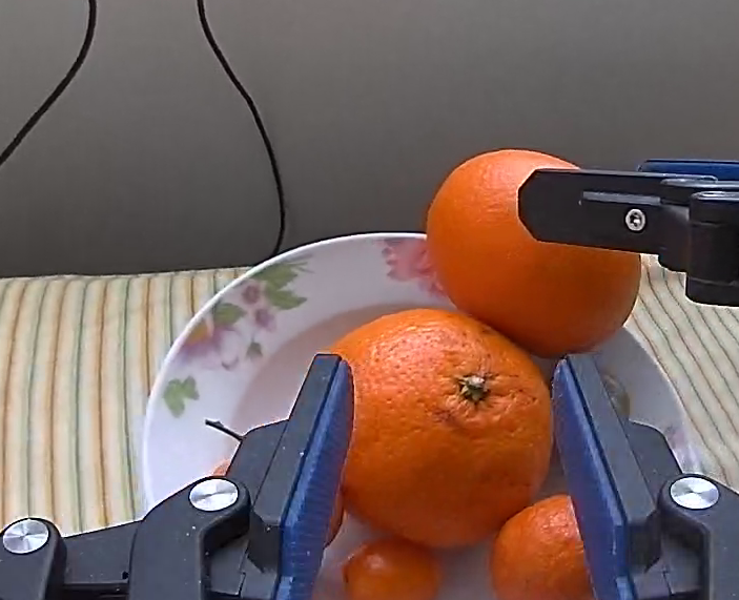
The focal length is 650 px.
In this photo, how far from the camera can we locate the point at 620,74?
421 millimetres

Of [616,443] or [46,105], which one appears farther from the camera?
[46,105]

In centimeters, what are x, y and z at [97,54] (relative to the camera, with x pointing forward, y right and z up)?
(32.4, -15.8, 13.2)

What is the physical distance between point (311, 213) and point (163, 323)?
224 mm

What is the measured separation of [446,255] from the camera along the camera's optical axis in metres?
0.209

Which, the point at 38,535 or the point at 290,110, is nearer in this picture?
the point at 38,535

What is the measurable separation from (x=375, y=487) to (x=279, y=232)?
12.47 inches

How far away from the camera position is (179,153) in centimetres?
39.1

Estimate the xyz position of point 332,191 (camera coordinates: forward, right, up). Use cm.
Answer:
(44.9, -2.6, 7.5)

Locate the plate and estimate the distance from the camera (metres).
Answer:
(214, 379), 0.211 metres

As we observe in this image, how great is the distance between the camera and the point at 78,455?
21.0cm

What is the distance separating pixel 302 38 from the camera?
1.155ft

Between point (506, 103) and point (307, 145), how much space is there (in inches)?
5.46

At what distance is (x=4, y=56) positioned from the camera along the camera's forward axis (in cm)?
30.2

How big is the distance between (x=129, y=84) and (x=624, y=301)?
0.969 feet

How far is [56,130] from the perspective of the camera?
0.352m

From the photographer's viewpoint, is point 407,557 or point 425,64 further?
point 425,64

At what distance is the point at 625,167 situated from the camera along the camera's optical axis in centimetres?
49.5
